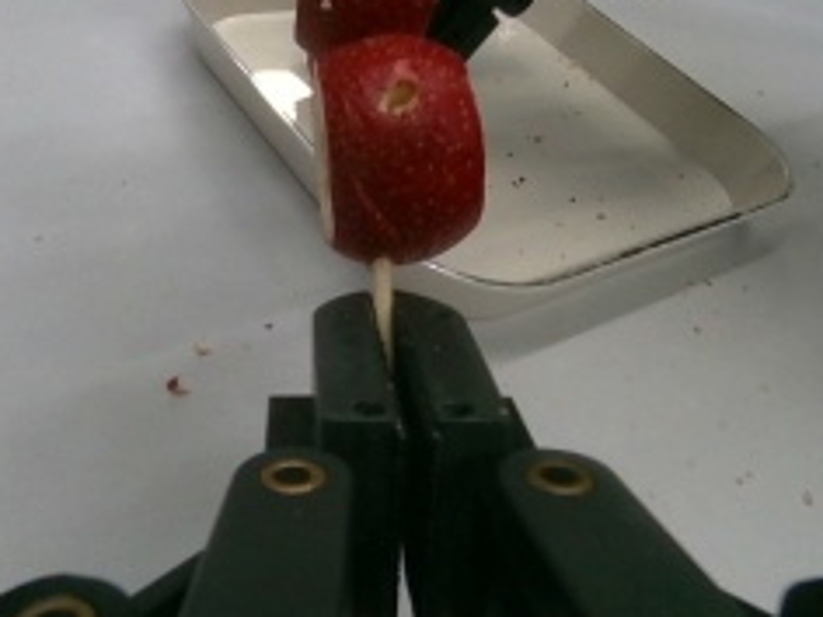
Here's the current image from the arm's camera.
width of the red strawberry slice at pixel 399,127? about 1.9 cm
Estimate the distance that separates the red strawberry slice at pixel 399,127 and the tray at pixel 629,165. about 17.5 cm
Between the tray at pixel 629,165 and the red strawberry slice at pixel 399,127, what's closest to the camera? the red strawberry slice
